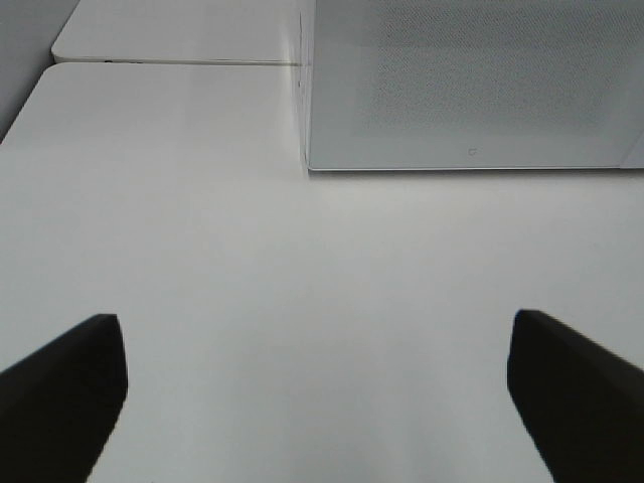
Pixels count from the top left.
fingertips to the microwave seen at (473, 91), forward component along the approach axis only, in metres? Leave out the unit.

0.333

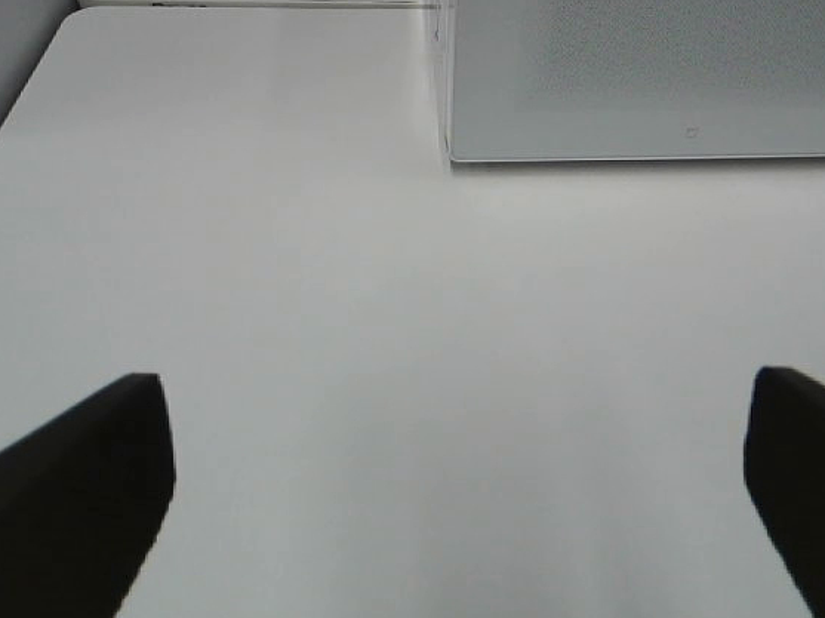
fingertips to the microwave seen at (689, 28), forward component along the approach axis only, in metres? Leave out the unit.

0.348

